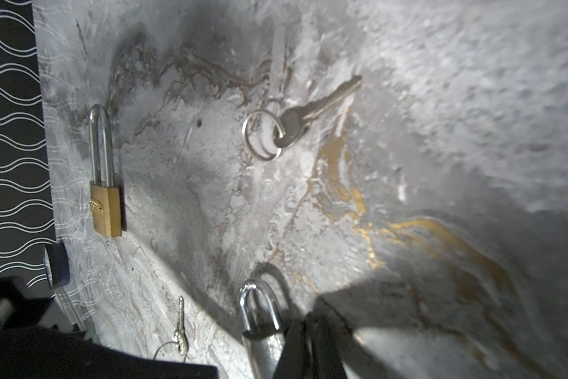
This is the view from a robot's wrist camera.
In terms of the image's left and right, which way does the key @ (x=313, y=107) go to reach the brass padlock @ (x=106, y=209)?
Left.

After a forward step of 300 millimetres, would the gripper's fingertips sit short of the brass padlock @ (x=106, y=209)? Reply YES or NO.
NO.

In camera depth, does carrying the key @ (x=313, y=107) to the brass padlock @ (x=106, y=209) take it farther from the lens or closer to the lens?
Farther.

